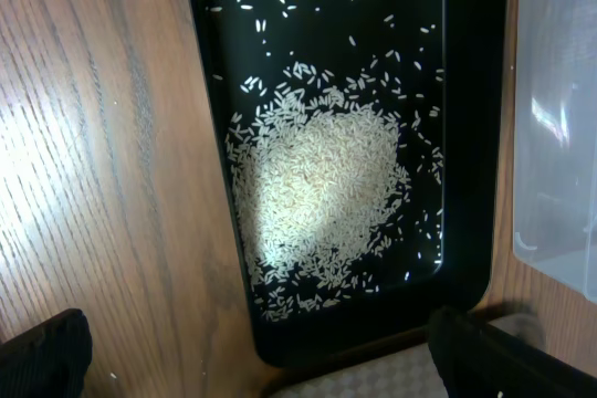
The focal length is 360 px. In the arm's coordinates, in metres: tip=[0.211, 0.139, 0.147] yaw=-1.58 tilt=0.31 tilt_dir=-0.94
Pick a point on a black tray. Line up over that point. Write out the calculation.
Black tray: pixel (296, 341)
Going straight down, the gripper lands at: (198, 187)
Offset right in the picture ≈ 0.071 m
Offset up in the picture ≈ -0.123 m
Picture right, in the arm's axes = (cos(yaw), sin(yaw)) = (cos(-1.58), sin(-1.58)) = (-0.009, -1.000)
Picture up, in the arm's axes = (-sin(yaw), cos(yaw)) = (1.000, -0.009)
Move = offset right · picture right + offset up · picture up = 0.071 · (-0.009, -1.000) + (-0.123) · (1.000, -0.009) = (-0.124, -0.070) m
Target = tip + move = (0.211, 0.139) + (-0.124, -0.070) = (0.087, 0.069) m
Distance to move = √((-0.124)² + (-0.070)²) = 0.142 m
Lined up before the move (within 0.02 m)? 0.142 ≥ 0.02, so no
